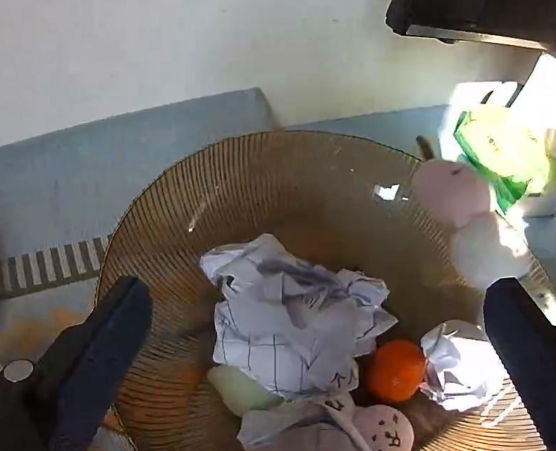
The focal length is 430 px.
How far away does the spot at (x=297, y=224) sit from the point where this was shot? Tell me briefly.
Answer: Looking through the camera, the spot at (x=297, y=224) is about 322 millimeters away.
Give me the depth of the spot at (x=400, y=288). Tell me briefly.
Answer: Measured from the camera, the spot at (x=400, y=288) is 312 millimeters away.
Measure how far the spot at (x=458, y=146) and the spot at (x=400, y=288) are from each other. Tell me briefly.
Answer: From the spot at (x=458, y=146) to the spot at (x=400, y=288) it is 260 millimeters.
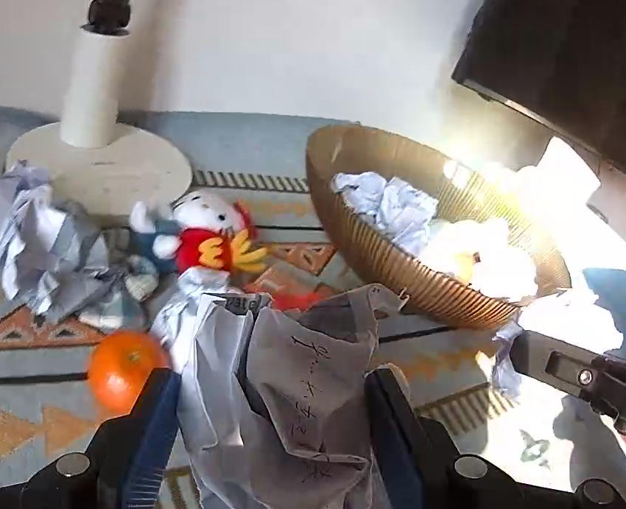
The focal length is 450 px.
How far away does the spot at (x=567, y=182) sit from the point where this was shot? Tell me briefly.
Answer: Looking through the camera, the spot at (x=567, y=182) is about 600 millimeters away.
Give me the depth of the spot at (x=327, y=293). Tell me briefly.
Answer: Measured from the camera, the spot at (x=327, y=293) is 340 millimeters away.
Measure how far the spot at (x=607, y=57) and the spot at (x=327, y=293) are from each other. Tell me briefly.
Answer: From the spot at (x=607, y=57) to the spot at (x=327, y=293) it is 602 millimeters.
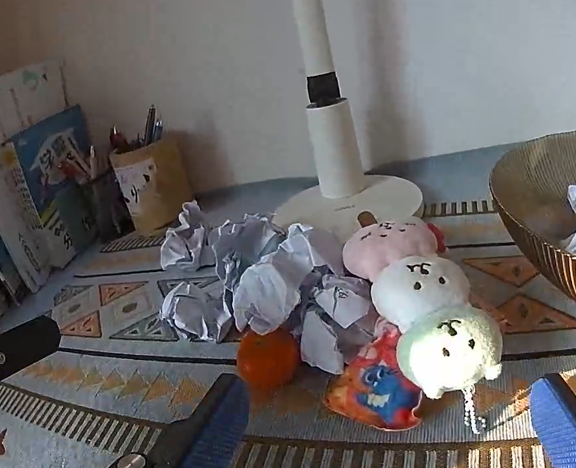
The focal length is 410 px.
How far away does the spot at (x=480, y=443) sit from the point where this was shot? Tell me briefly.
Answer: Looking through the camera, the spot at (x=480, y=443) is about 163 millimeters away.
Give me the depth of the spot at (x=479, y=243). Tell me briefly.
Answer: Measured from the camera, the spot at (x=479, y=243) is 318 millimeters away.
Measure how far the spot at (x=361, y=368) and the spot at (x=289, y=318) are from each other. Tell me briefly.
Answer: From the spot at (x=361, y=368) to the spot at (x=289, y=318) it is 58 millimeters.
